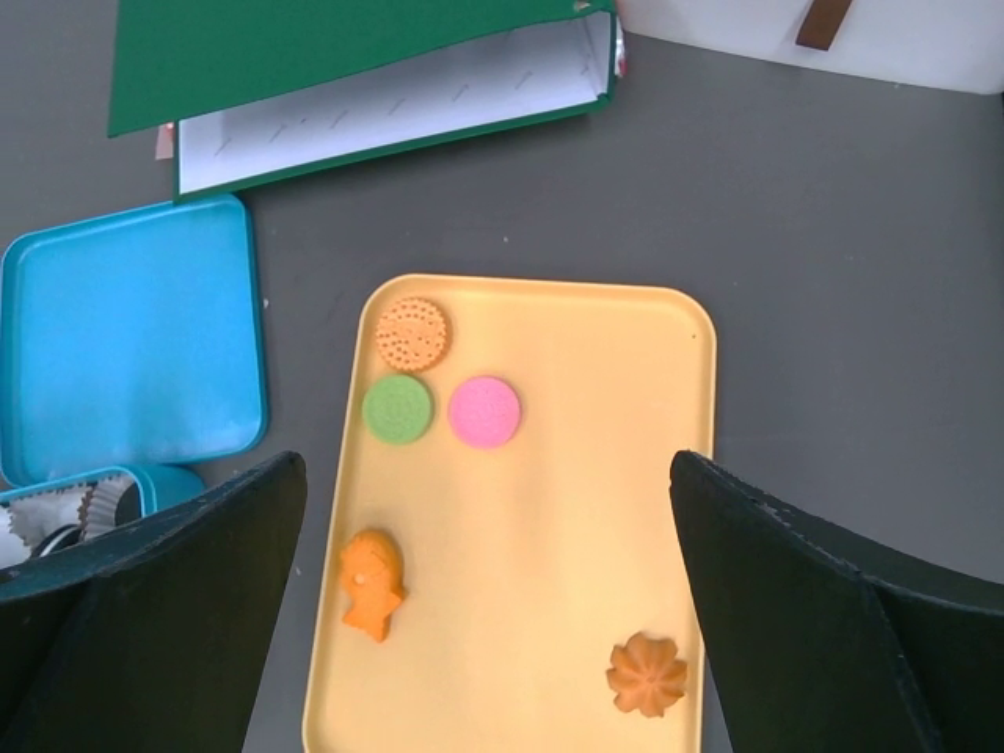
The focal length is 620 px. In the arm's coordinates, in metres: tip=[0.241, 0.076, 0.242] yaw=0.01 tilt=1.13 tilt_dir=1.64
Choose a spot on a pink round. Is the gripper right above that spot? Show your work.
Pink round: at (482, 411)
Going straight down, the gripper lands at: (540, 509)
Offset right in the image ~ -0.035 m
Offset up in the image ~ 0.059 m
Image right, in the arm's axes = (cos(yaw), sin(yaw)) = (cos(0.01), sin(0.01)) = (1.000, 0.010)
Image up, in the arm's axes = (-sin(yaw), cos(yaw)) = (-0.010, 1.000)
Move = offset right * image right + offset up * image up = -0.035 * (1.000, 0.010) + 0.059 * (-0.010, 1.000) = (-0.036, 0.059) m
Goal = tip + move = (0.241, 0.076) + (-0.036, 0.059) = (0.205, 0.135) m
Length of the move = sqrt((-0.036)**2 + 0.059**2) = 0.069 m
Lined up (within 0.02 m)? 0.069 >= 0.02, so no
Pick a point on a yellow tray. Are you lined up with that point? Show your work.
Yellow tray: at (538, 540)
Going straight down, the gripper lands at: (540, 509)
Offset right in the image ~ -0.001 m
Offset up in the image ~ -0.018 m
Image right, in the arm's axes = (cos(yaw), sin(yaw)) = (cos(0.01), sin(0.01)) = (1.000, 0.010)
Image up, in the arm's axes = (-sin(yaw), cos(yaw)) = (-0.010, 1.000)
Move = offset right * image right + offset up * image up = -0.001 * (1.000, 0.010) + (-0.018) * (-0.010, 1.000) = (-0.001, -0.018) m
Goal = tip + move = (0.241, 0.076) + (-0.001, -0.018) = (0.240, 0.058) m
Length of the move = sqrt((-0.001)**2 + (-0.018)**2) = 0.018 m
Lined up (within 0.02 m)? 0.018 < 0.02, so yes
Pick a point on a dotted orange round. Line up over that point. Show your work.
Dotted orange round: at (413, 328)
Going straight down, the gripper lands at: (540, 509)
Offset right in the image ~ -0.079 m
Offset up in the image ~ 0.112 m
Image right, in the arm's axes = (cos(yaw), sin(yaw)) = (cos(0.01), sin(0.01)) = (1.000, 0.010)
Image up, in the arm's axes = (-sin(yaw), cos(yaw)) = (-0.010, 1.000)
Move = offset right * image right + offset up * image up = -0.079 * (1.000, 0.010) + 0.112 * (-0.010, 1.000) = (-0.080, 0.111) m
Goal = tip + move = (0.241, 0.076) + (-0.080, 0.111) = (0.161, 0.187) m
Length of the move = sqrt((-0.080)**2 + 0.111**2) = 0.137 m
Lined up to begin with (within 0.02 m)? 0.137 >= 0.02, so no
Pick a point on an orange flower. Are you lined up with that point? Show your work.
Orange flower: at (647, 678)
Going straight down, the gripper lands at: (540, 509)
Offset right in the image ~ 0.057 m
Offset up in the image ~ -0.092 m
Image right, in the arm's axes = (cos(yaw), sin(yaw)) = (cos(0.01), sin(0.01)) = (1.000, 0.010)
Image up, in the arm's axes = (-sin(yaw), cos(yaw)) = (-0.010, 1.000)
Move = offset right * image right + offset up * image up = 0.057 * (1.000, 0.010) + (-0.092) * (-0.010, 1.000) = (0.058, -0.091) m
Goal = tip + move = (0.241, 0.076) + (0.058, -0.091) = (0.299, -0.015) m
Length of the move = sqrt(0.058**2 + (-0.091)**2) = 0.108 m
Lined up (within 0.02 m)? 0.108 >= 0.02, so no
